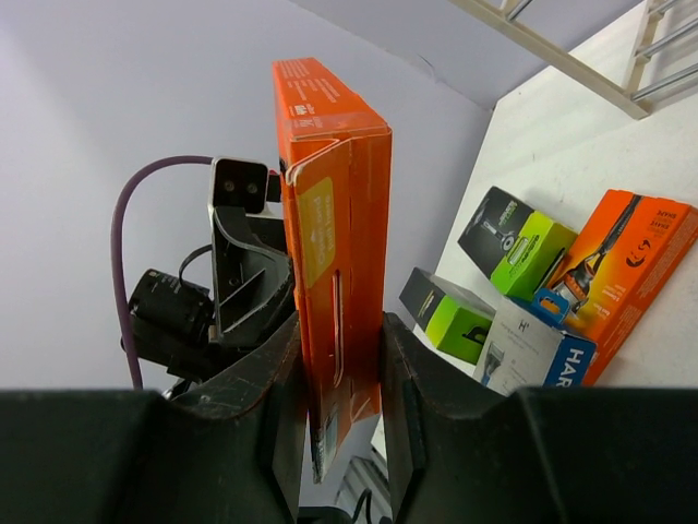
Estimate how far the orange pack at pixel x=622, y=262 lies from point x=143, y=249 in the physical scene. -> 27.0 inches.
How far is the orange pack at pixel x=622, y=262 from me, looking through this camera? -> 14.8 inches.
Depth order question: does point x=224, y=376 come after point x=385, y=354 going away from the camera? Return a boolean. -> False
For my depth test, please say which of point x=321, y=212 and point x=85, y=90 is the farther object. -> Point x=85, y=90.
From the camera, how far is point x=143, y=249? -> 28.6 inches.
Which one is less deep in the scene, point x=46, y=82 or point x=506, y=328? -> Point x=506, y=328.
